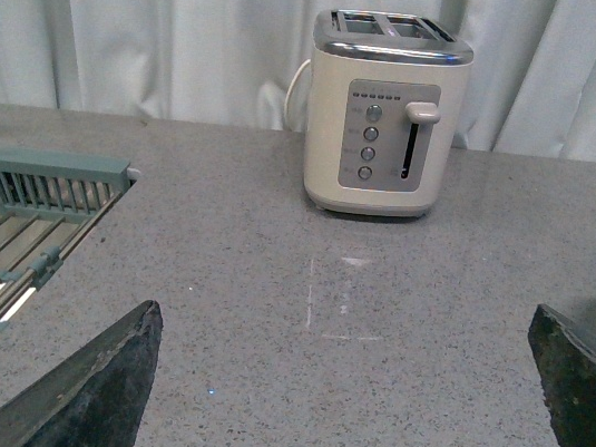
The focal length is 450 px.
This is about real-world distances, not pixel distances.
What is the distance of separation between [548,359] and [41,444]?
0.09 metres

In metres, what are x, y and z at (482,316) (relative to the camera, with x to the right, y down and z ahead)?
(0.159, 0.079, 0.378)

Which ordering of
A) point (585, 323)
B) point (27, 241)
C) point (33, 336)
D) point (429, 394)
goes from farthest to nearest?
point (27, 241)
point (585, 323)
point (33, 336)
point (429, 394)

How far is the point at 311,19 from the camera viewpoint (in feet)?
2.08

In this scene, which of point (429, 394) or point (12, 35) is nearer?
point (429, 394)

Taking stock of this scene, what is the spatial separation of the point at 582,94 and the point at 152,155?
62.0 cm

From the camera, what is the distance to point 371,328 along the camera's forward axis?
359 mm

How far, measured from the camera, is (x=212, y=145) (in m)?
0.67

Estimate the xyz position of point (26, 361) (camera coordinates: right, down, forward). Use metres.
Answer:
(-0.195, 0.099, 0.314)

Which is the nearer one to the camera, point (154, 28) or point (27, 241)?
point (27, 241)

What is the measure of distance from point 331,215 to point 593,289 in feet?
0.89

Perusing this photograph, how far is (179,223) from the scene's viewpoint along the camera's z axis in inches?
18.86

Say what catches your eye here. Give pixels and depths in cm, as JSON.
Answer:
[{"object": "sink rack", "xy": [22, 230], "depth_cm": 59.0}]

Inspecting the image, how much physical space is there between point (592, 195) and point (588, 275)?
0.21m

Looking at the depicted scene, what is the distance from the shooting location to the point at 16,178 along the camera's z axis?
0.60 m

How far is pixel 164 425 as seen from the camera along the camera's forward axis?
277 millimetres

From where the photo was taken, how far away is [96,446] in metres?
0.07

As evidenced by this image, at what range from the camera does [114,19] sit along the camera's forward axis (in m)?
0.66
